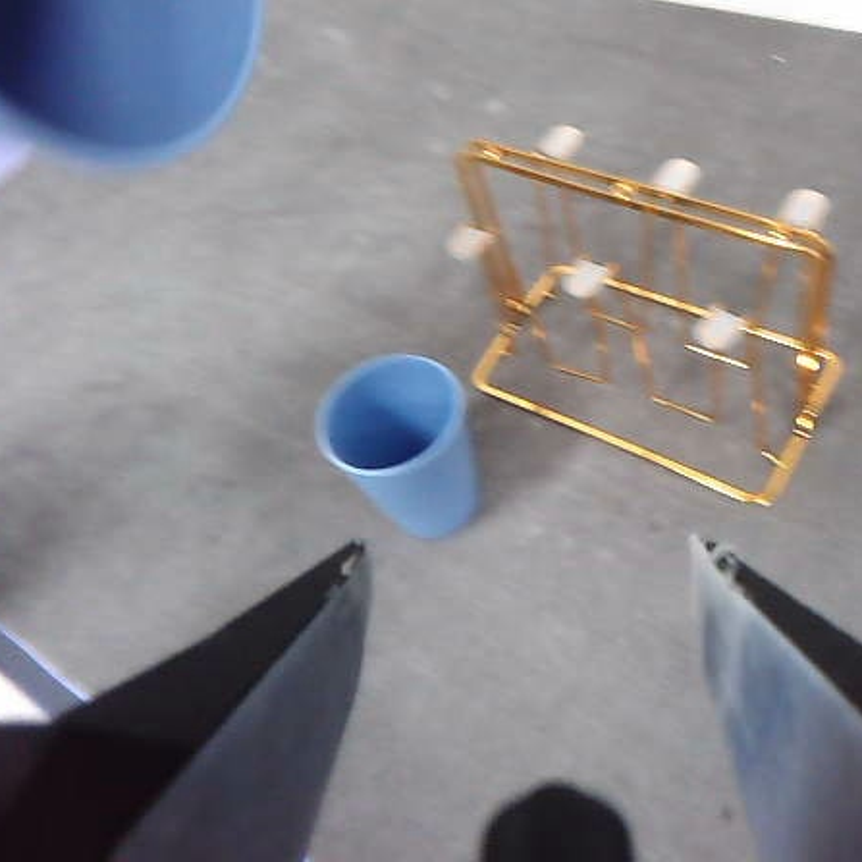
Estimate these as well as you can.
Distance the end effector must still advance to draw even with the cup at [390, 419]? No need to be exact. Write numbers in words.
Four hundred millimetres.
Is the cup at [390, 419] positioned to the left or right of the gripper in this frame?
Left.
